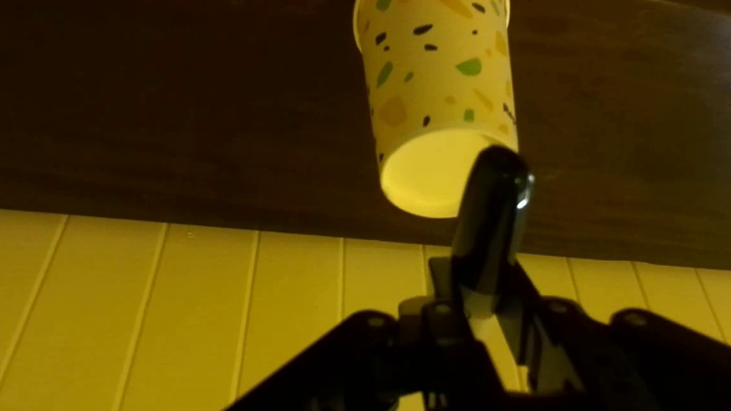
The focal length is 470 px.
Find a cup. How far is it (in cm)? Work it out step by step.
Pixel: (433, 42)
Endpoints: (369, 110), (513, 102)
Span in the image = √((513 − 369)² + (110 − 102)²) = 144 px
Physical span ≈ 6.2 cm
Distance from the camera = focal length × physical span / span in the image = 470 × 6.2 / 144 = 20.2 cm
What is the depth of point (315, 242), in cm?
46.6
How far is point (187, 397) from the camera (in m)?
0.375
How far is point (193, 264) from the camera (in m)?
0.430
